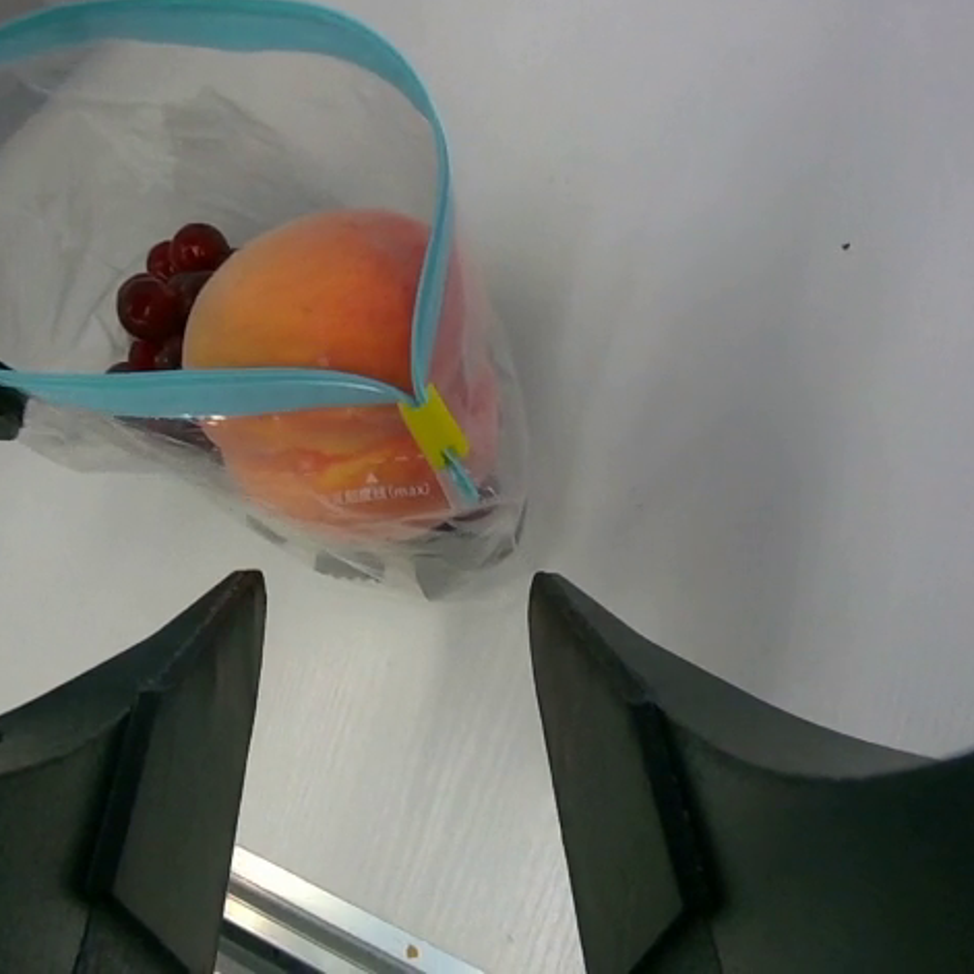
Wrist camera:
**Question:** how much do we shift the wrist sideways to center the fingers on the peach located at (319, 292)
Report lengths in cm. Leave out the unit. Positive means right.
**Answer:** -1.5

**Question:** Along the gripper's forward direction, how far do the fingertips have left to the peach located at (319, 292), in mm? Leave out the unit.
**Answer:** 57

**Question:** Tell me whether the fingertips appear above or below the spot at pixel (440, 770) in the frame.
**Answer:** above

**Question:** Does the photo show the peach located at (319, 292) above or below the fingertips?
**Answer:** above

